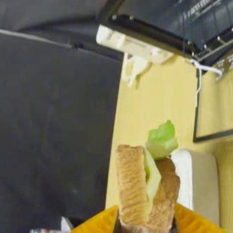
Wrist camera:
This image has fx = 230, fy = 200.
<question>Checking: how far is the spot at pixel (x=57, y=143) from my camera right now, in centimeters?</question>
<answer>93.5 centimeters</answer>
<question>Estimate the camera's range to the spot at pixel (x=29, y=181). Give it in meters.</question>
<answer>0.879 meters</answer>
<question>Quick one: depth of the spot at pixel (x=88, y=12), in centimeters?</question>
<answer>75.9 centimeters</answer>
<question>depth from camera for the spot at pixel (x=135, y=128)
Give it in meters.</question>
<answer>0.591 meters</answer>
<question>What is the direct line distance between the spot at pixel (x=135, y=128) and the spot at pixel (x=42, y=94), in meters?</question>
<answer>0.525 meters</answer>
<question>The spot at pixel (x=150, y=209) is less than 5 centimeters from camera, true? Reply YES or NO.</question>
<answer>NO</answer>
